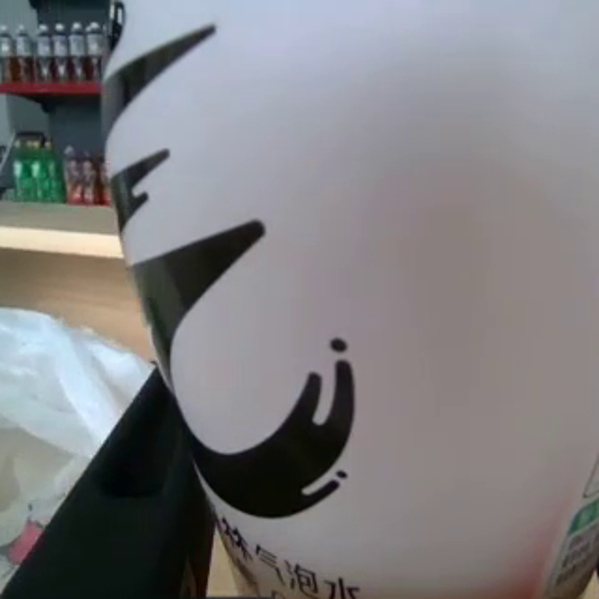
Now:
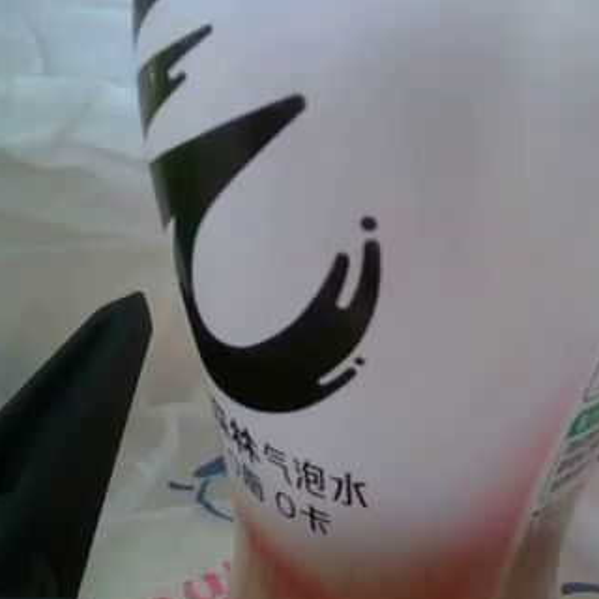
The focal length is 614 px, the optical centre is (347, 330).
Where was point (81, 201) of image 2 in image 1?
out of view
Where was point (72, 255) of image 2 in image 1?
out of view
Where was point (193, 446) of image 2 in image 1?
[9, 536]
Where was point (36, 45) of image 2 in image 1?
out of view
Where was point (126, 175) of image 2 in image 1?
out of view
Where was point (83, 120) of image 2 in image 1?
out of view
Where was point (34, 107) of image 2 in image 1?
out of view
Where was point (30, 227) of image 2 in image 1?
out of view
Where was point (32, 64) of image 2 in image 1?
out of view
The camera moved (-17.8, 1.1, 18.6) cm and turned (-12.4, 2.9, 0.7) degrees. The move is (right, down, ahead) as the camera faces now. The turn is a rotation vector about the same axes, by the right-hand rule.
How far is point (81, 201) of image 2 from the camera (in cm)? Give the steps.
Same point in image 1: out of view, so can't triangulate
Depth: about 16.8 cm
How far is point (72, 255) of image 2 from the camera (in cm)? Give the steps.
Same point in image 1: out of view, so can't triangulate
Depth: about 17.5 cm
